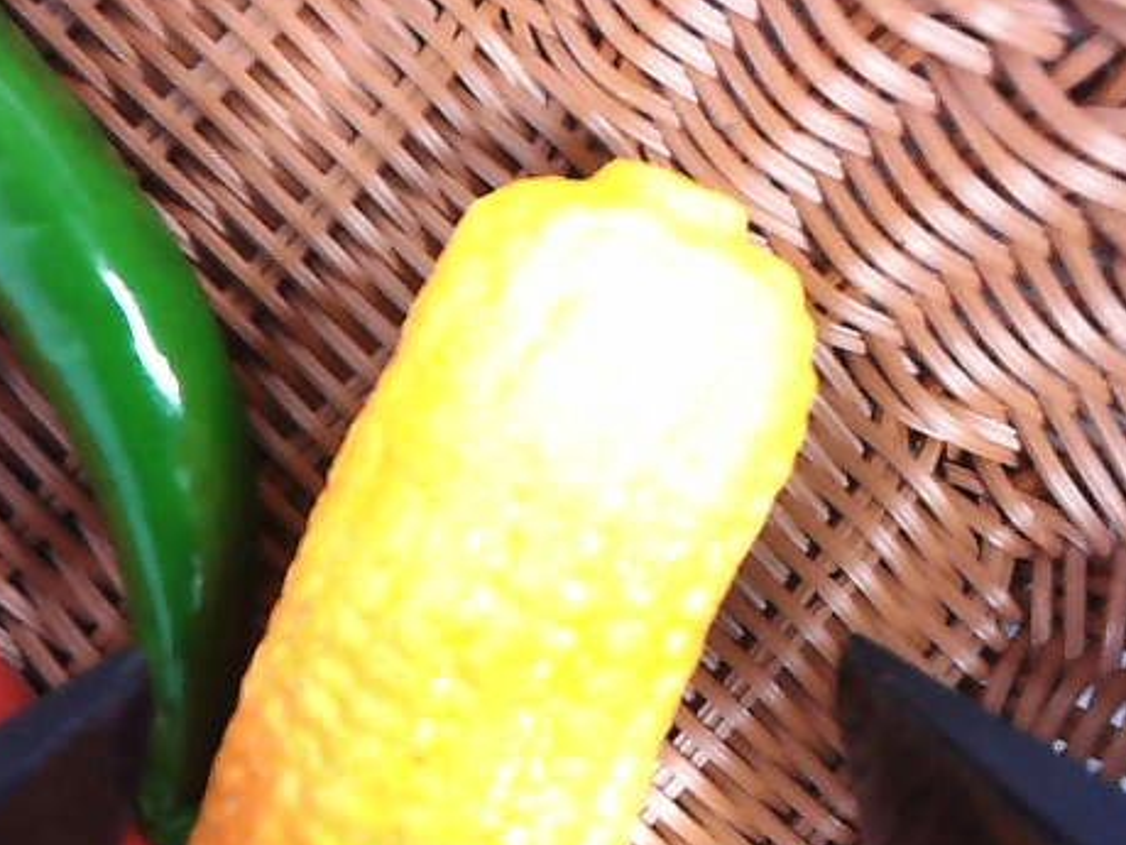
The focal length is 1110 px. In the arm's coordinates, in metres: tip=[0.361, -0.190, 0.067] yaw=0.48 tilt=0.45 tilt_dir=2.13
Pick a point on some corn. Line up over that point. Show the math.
Corn: at (505, 625)
Spot straight below the gripper: (507, 673)
Gap right in the image ≈ 0.001 m
Gap up in the image ≈ 0.008 m
Image right, in the arm's axes = (cos(yaw), sin(yaw)) = (cos(0.48), sin(0.48)) = (0.887, 0.462)
Image up, in the arm's axes = (-sin(yaw), cos(yaw)) = (-0.462, 0.887)
Move = gap right * image right + gap up * image up = 0.001 * (0.887, 0.462) + 0.008 * (-0.462, 0.887) = (-0.003, 0.008) m
Goal = tip + move = (0.361, -0.190) + (-0.003, 0.008) = (0.358, -0.182) m
Length of the move = sqrt((-0.003)^2 + 0.008^2) = 0.009 m
Lined up before moving (within 0.02 m)? 0.009 < 0.02, so yes
